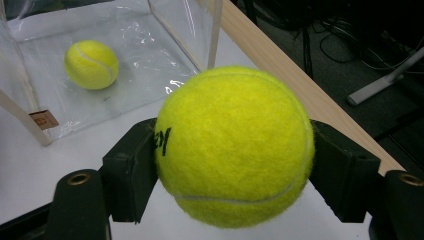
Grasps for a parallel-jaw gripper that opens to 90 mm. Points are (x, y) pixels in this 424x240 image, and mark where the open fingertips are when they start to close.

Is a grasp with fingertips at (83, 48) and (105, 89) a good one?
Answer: Yes

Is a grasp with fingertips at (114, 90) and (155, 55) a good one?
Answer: No

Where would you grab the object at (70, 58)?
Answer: [[58, 76], [116, 50]]

